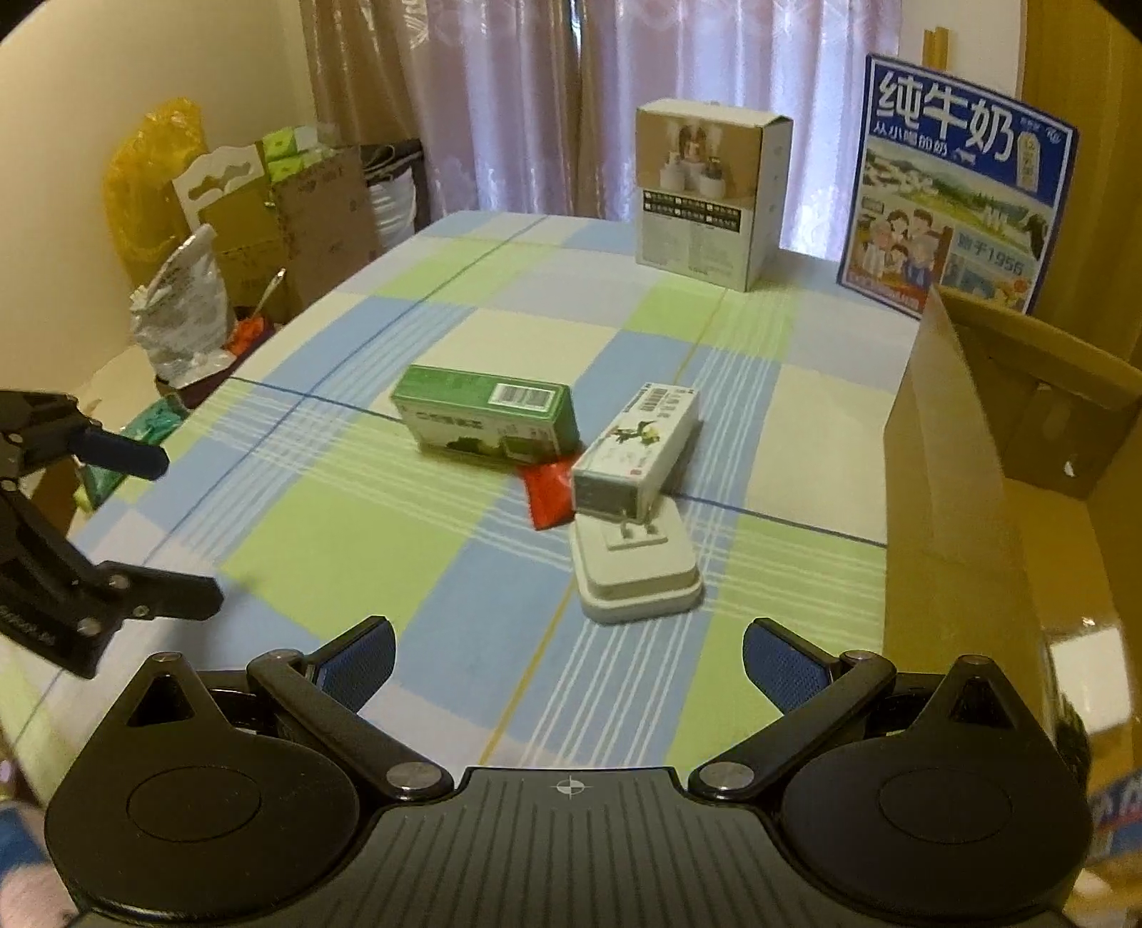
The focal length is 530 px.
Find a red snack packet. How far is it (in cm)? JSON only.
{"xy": [549, 481], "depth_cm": 31.4}
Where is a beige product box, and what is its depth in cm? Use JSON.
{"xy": [620, 475], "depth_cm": 26.0}
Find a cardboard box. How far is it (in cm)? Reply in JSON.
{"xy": [517, 420], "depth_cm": 30.4}
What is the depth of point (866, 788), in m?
0.049
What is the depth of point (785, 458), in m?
0.336
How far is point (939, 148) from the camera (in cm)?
33.6
